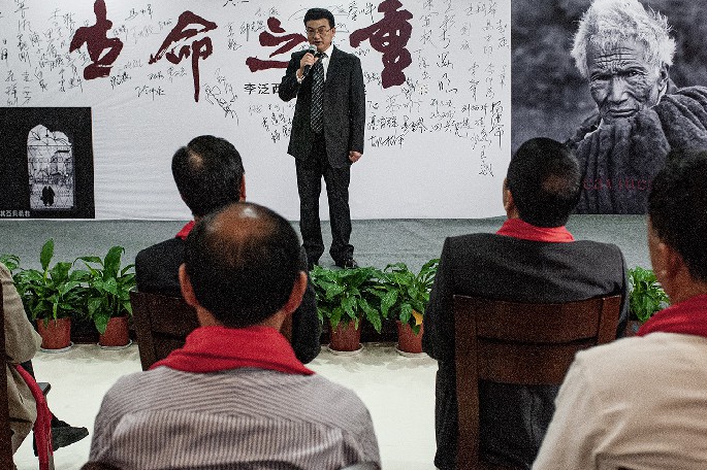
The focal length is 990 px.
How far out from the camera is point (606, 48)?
7.23m

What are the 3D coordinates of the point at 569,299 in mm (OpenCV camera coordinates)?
(448, 135, 2066)

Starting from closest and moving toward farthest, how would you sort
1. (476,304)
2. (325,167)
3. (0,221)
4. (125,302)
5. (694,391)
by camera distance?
(694,391), (476,304), (125,302), (325,167), (0,221)

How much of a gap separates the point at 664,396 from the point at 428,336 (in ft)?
3.45

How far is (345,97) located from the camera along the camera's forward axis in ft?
16.4

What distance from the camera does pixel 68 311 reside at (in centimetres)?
404

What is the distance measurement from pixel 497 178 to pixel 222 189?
5.08 m

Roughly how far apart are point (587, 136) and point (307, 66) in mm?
2993

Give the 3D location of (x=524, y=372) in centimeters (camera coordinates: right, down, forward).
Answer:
(34, 28, 198)

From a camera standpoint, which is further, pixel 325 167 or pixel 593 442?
pixel 325 167

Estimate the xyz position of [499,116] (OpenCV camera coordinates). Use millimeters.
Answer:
(1035, -840, 7105)

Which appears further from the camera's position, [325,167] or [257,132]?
[257,132]

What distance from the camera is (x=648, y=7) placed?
7231mm

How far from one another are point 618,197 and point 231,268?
6.28 metres

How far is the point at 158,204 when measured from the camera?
699 cm

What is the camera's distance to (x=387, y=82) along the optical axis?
6.97 m

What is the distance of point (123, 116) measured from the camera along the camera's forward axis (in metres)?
6.89

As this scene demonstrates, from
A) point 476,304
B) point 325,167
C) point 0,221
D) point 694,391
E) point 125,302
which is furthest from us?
point 0,221

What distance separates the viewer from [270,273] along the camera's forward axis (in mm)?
1368

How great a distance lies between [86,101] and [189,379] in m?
5.99

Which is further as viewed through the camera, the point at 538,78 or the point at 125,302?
the point at 538,78

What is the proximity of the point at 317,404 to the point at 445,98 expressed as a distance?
19.7 ft

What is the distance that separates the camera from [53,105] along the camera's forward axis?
684cm
